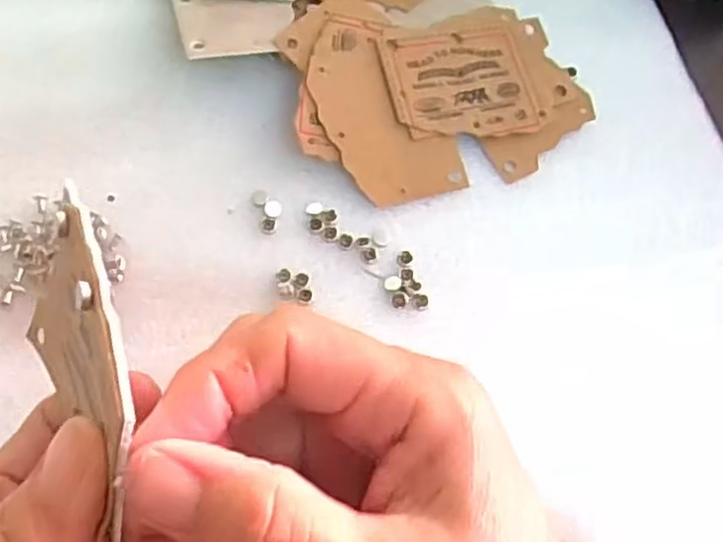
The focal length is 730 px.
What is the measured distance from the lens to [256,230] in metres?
0.294

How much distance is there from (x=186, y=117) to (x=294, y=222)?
0.239 feet

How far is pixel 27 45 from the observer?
0.325m

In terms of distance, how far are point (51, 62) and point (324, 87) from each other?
0.124m

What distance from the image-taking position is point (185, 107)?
321 mm

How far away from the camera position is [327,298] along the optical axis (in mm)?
283

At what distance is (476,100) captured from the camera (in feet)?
1.040

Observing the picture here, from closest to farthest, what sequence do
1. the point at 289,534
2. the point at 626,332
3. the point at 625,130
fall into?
1. the point at 289,534
2. the point at 626,332
3. the point at 625,130

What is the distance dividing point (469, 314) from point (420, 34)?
0.424ft

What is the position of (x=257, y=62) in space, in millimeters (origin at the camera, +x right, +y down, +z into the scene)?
(-46, -94, 327)

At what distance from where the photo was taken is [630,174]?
12.45 inches

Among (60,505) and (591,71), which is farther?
(591,71)

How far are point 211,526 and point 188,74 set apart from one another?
0.232 m

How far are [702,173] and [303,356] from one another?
23.0 centimetres

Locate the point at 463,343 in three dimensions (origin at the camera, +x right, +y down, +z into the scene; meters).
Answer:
(0.039, 0.028, 0.278)

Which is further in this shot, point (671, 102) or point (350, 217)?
point (671, 102)

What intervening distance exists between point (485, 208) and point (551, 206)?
29mm

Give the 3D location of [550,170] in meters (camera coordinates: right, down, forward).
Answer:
(0.081, -0.043, 0.313)

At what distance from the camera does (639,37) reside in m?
0.345

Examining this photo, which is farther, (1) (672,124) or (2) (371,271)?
(1) (672,124)

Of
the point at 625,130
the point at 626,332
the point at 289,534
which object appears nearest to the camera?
the point at 289,534

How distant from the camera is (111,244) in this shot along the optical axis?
0.285 m

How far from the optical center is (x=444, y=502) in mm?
158
